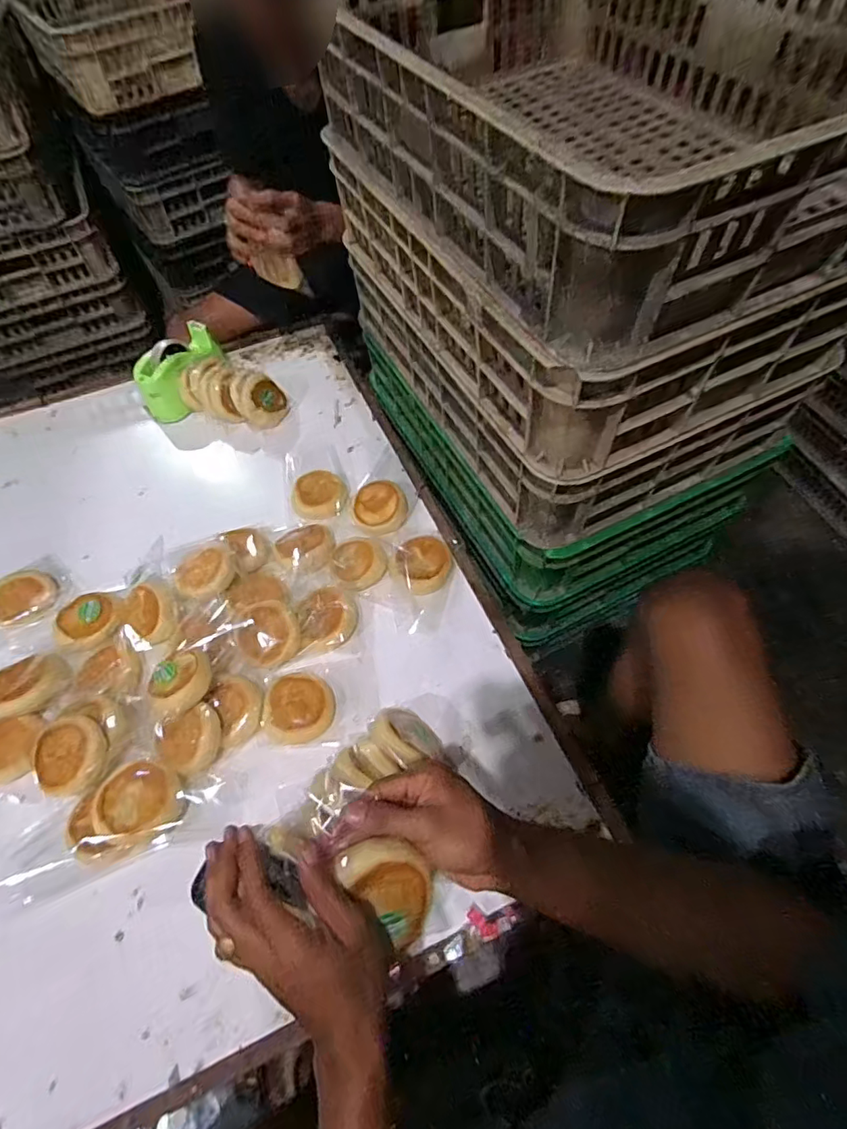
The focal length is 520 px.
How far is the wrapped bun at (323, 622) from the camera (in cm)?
79.0
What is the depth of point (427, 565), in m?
0.808
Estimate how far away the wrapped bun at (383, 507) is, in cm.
89.3
